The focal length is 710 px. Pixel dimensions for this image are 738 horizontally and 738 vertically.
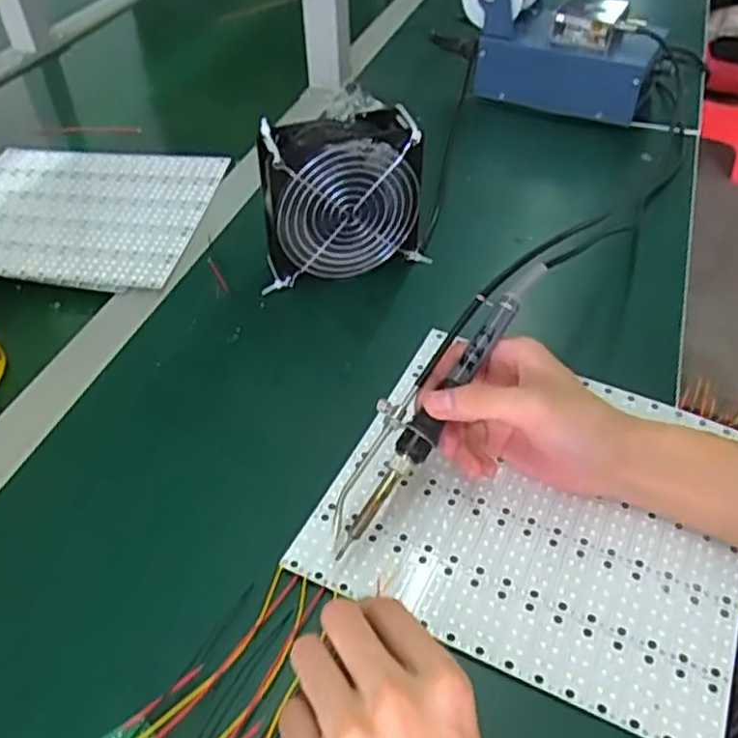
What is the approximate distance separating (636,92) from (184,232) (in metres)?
0.482

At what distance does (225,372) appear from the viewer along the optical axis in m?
0.510

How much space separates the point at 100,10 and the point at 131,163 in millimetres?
415

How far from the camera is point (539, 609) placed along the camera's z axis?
384mm

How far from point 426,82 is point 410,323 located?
359 millimetres

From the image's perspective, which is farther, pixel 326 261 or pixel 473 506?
pixel 326 261

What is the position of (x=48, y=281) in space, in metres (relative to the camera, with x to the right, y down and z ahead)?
(-0.266, -0.072, 0.582)

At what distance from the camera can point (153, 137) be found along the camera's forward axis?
266.6 centimetres

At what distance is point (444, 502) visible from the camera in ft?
1.422

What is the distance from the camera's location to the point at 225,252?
61.0 centimetres

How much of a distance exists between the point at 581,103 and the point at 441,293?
330mm

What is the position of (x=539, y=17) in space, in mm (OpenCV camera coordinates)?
(183, -378, 786)

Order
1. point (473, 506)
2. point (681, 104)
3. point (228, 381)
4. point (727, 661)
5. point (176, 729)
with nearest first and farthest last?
point (176, 729) → point (727, 661) → point (473, 506) → point (228, 381) → point (681, 104)

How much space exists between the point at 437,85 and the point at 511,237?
10.11 inches

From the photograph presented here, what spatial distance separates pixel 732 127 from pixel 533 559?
2246 mm

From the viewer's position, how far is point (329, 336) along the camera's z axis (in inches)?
21.41

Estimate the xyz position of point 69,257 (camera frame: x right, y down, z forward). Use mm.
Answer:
(-258, -96, 606)

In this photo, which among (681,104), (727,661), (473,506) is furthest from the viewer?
(681,104)

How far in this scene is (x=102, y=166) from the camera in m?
0.733

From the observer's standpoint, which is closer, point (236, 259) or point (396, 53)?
point (236, 259)

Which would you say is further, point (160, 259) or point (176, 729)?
point (160, 259)

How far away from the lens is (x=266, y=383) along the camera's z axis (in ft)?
1.684

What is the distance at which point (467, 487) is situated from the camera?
1.441 ft
